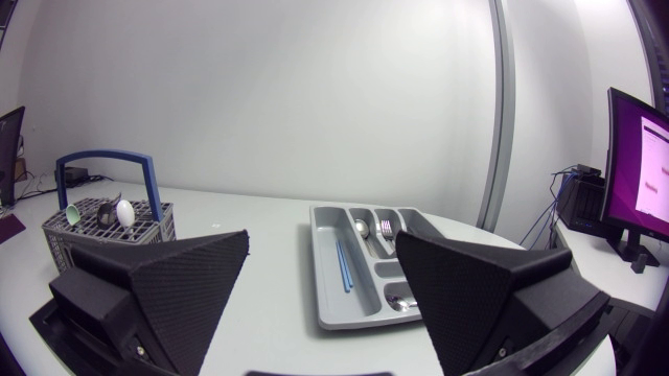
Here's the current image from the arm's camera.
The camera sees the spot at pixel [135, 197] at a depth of 62.7 centimetres.
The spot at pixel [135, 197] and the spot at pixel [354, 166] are 78.3 centimetres apart.
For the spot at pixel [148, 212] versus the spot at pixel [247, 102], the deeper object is the spot at pixel [247, 102].
